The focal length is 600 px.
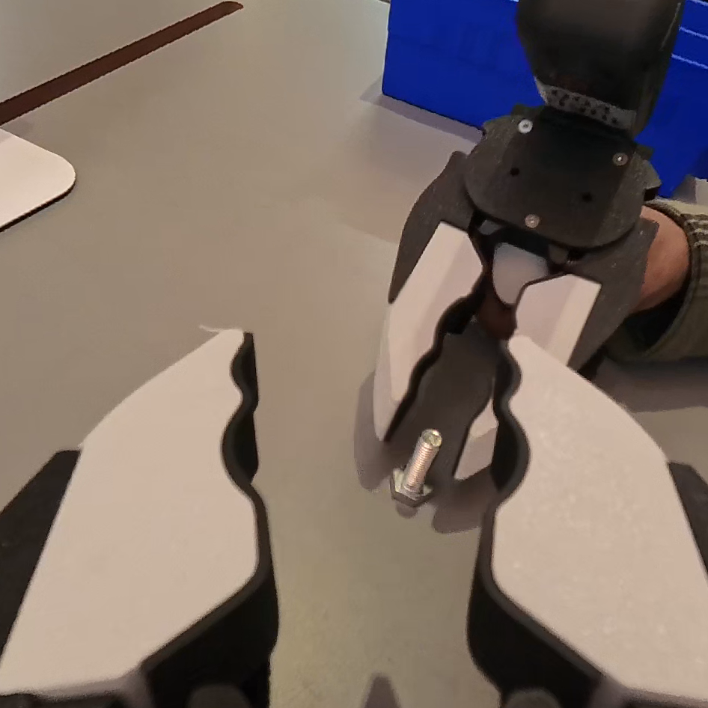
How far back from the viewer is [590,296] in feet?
0.755

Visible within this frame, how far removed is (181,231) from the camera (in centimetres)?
35.8

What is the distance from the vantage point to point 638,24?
0.539 ft

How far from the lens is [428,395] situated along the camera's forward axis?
0.986 ft

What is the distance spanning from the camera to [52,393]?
0.265 metres

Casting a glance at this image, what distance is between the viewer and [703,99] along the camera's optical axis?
435mm

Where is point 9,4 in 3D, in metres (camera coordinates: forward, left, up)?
(0.527, 0.283, 0.285)

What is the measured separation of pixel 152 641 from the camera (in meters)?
0.064

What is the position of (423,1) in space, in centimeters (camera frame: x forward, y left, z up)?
(47.2, -5.4, 26.7)

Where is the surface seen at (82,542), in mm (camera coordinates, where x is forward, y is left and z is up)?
(76, 34, -24)

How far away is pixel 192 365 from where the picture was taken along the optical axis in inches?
4.42

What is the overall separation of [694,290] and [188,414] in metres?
0.286

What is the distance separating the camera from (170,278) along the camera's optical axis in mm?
328
